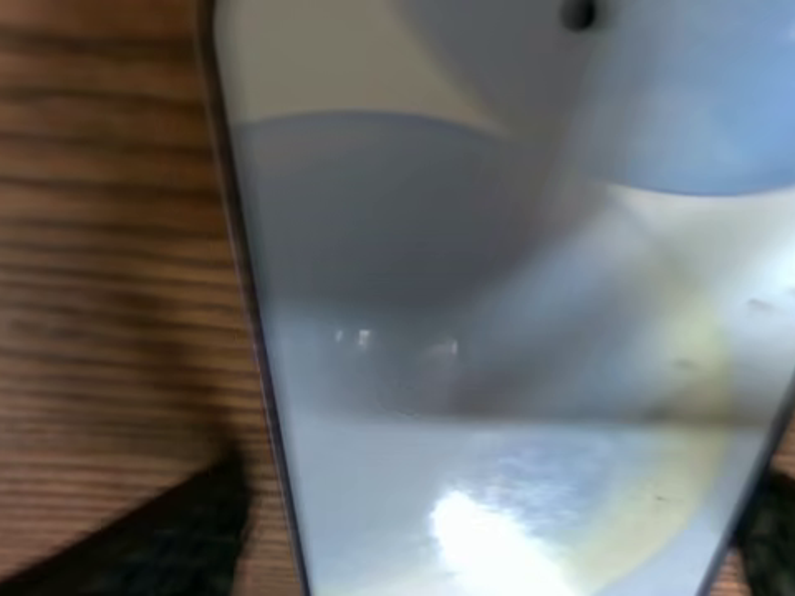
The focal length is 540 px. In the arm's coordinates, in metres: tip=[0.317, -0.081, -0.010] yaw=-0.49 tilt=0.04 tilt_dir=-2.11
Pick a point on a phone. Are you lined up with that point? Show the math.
Phone: at (562, 187)
Spot straight below the gripper: (468, 489)
Gap right in the image: about 0.011 m
Gap up in the image: about 0.056 m
Image right, in the arm's axes = (cos(yaw), sin(yaw)) = (cos(-0.49), sin(-0.49)) = (0.882, -0.471)
Image up, in the arm's axes = (-sin(yaw), cos(yaw)) = (0.471, 0.882)
Move = gap right * image right + gap up * image up = 0.011 * (0.882, -0.471) + 0.056 * (0.471, 0.882) = (0.036, 0.044) m
New position = tip + move = (0.317, -0.081) + (0.036, 0.044) = (0.353, -0.037) m
Length of the move = sqrt(0.036^2 + 0.044^2) = 0.057 m
Lined up (within 0.02 m)? 0.057 >= 0.02, so no
